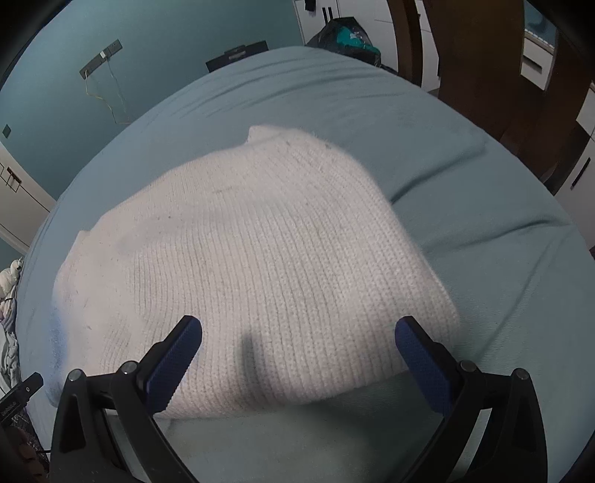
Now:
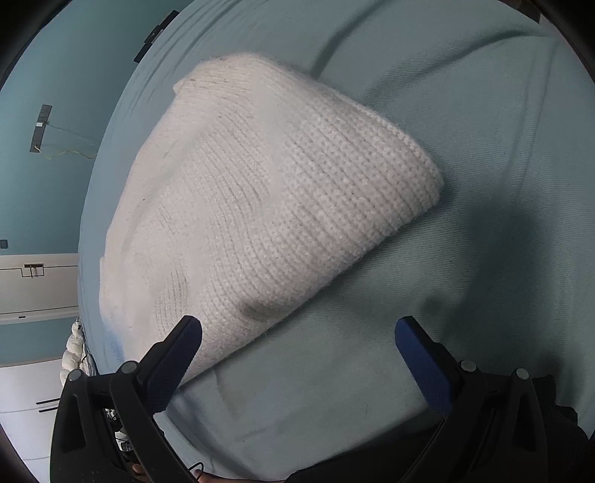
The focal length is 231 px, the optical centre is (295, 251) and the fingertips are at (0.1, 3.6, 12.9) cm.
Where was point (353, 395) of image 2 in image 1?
[313, 476]
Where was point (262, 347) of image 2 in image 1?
[236, 418]
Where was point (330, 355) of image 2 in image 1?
[304, 438]
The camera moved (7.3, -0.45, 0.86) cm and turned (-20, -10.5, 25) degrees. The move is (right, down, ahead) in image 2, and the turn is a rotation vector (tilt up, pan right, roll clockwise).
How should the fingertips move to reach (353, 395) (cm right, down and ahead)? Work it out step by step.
Same point in image 1: (313, 476)
Lens distortion: too large to triangulate
Depth by eye ≈ 17.7 cm
Right of the camera ≈ 5.3 cm
Down from the camera ≈ 13.3 cm
Offset = (right, down, depth) - fingertips = (5.3, 13.3, 17.7) - (0.1, 3.6, 12.9) = (5.2, 9.7, 4.8) cm
Between the fingers? no
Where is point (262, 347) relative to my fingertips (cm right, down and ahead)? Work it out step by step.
Same point in image 1: (236, 418)
Lens distortion: too large to triangulate
Depth by eye ≈ 22.3 cm
Right of the camera ≈ -3.5 cm
Down from the camera ≈ 10.1 cm
Offset = (right, down, depth) - fingertips = (-3.5, 10.1, 22.3) - (0.1, 3.6, 12.9) = (-3.6, 6.5, 9.4) cm
Between the fingers? no
